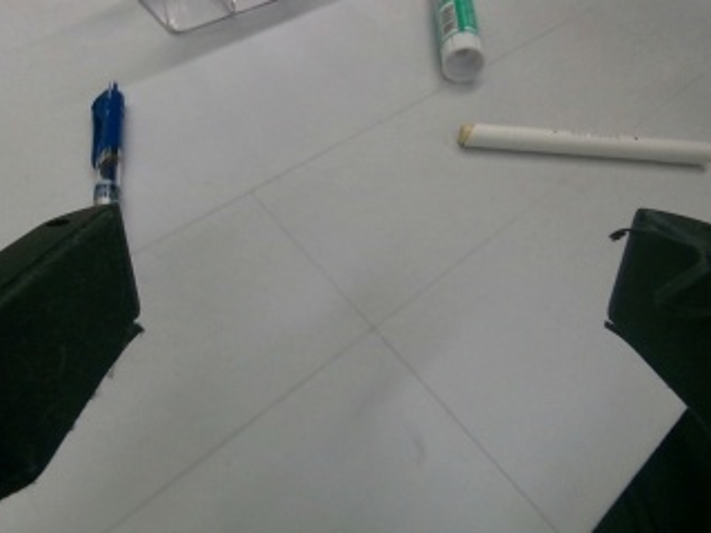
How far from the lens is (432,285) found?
22.1cm

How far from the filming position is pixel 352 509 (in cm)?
16.8

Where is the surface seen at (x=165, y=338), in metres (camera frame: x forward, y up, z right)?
(0.192, -0.029, -0.077)

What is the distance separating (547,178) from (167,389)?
21.8cm

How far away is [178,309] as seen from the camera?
0.653ft

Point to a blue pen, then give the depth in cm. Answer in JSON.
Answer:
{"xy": [105, 138], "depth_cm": 23.2}

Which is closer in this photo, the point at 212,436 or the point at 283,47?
the point at 212,436

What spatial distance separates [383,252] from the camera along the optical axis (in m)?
0.23

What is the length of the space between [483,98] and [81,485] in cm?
28.1

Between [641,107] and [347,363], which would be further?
[641,107]

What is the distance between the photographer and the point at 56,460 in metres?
0.16

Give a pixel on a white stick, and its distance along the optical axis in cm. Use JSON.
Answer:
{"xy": [585, 143], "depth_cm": 27.0}

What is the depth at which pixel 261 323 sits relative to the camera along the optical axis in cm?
20.1

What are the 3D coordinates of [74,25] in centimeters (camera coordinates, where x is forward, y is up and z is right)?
(28.6, 14.8, -17.3)

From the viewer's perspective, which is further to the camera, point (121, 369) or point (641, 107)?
point (641, 107)

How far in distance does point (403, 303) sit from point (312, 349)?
46mm

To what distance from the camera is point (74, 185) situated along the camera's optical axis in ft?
0.74

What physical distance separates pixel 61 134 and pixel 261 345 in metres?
0.16

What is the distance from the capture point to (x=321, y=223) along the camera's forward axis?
23.2cm
